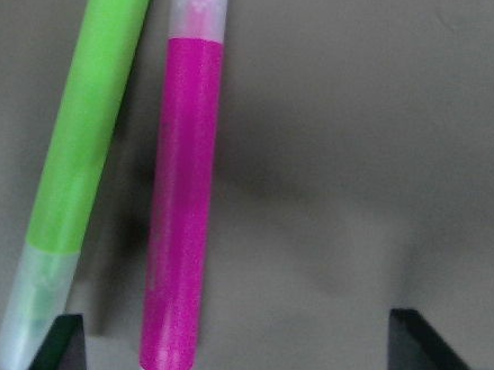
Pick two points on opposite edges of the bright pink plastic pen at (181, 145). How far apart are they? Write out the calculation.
Real size ≈ 1.5 cm
Edges: (157, 143), (212, 148)
Size in the image = √((212 − 157)² + (148 − 143)²) = 55 px
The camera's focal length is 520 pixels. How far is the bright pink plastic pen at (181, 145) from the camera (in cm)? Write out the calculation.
Distance = focal length × real size / size in the image = 520 × 1.5 / 55 = 14.2 cm
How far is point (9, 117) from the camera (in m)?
0.150
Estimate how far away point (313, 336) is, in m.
0.160
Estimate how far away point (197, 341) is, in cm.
15.7
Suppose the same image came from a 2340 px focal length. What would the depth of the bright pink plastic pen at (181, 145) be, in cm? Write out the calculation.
Distance = focal length × real size / size in the image = 2340 × 1.5 / 55 = 63.8 cm
